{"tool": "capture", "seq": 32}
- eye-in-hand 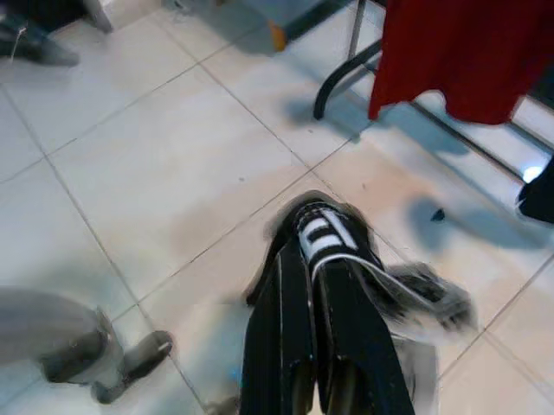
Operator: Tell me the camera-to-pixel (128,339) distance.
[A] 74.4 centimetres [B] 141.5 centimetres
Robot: [A] 74.4 centimetres
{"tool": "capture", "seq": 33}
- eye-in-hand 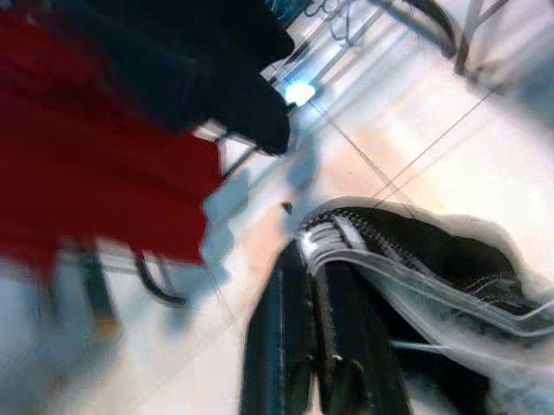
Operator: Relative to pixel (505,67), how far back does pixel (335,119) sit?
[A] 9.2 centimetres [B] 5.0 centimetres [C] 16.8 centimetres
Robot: [C] 16.8 centimetres
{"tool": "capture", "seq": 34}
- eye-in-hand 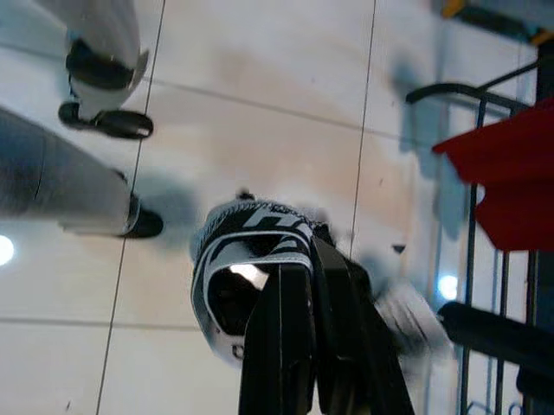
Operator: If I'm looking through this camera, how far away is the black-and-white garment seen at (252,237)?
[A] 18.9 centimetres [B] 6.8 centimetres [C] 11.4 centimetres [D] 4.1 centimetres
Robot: [C] 11.4 centimetres
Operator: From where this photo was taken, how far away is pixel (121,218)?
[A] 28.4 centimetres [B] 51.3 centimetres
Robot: [B] 51.3 centimetres
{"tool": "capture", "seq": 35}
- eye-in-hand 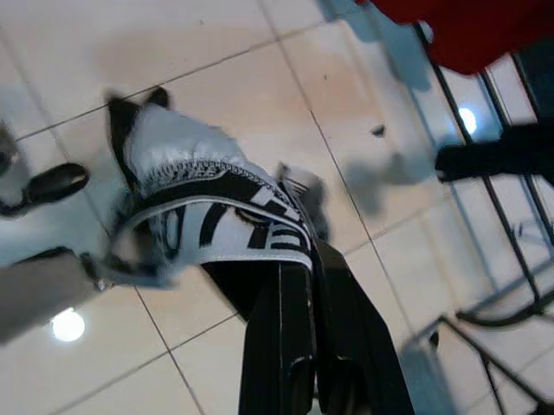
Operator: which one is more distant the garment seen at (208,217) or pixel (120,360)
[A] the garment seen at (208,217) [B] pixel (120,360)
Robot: [B] pixel (120,360)
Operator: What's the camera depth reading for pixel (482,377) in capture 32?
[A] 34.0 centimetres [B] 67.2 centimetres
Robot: [B] 67.2 centimetres
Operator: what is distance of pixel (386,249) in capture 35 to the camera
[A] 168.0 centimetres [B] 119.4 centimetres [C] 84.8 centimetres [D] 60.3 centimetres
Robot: [C] 84.8 centimetres
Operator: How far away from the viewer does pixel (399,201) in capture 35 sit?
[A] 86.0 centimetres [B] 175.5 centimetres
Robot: [A] 86.0 centimetres
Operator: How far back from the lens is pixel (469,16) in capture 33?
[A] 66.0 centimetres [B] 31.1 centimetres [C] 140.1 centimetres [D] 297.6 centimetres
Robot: [A] 66.0 centimetres
